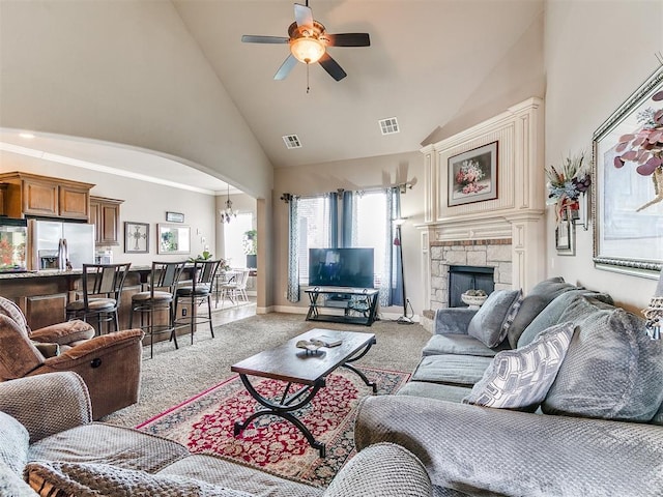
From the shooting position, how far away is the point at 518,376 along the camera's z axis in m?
1.29

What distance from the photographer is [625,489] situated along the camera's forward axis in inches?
36.0

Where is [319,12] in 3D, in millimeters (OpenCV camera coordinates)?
(-149, -2950, 4273)

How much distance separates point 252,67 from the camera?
16.6 ft

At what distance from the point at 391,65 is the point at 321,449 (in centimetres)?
468

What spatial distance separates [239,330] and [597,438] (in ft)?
16.0

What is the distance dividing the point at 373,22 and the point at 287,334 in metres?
4.35

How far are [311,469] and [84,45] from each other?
450 cm

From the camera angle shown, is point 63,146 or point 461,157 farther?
point 63,146

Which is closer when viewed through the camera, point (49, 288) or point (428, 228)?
point (49, 288)

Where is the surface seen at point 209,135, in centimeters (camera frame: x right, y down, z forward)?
(-184, -172, 517)

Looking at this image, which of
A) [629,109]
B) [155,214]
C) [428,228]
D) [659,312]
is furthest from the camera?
[155,214]

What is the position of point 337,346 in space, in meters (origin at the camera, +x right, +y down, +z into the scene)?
(0.05, 0.78, 2.73)

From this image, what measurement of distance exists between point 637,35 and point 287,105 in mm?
4598

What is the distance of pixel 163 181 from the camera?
27.3ft

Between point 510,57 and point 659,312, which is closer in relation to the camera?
point 659,312

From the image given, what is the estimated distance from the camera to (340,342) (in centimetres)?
281

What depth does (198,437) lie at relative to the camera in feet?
7.44

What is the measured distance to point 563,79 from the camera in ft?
10.5

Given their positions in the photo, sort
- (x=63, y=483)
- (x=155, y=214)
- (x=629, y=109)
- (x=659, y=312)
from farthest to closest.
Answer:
(x=155, y=214) → (x=629, y=109) → (x=659, y=312) → (x=63, y=483)

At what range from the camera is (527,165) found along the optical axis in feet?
12.7

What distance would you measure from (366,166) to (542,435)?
18.2ft

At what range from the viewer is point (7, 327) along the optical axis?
6.44 feet
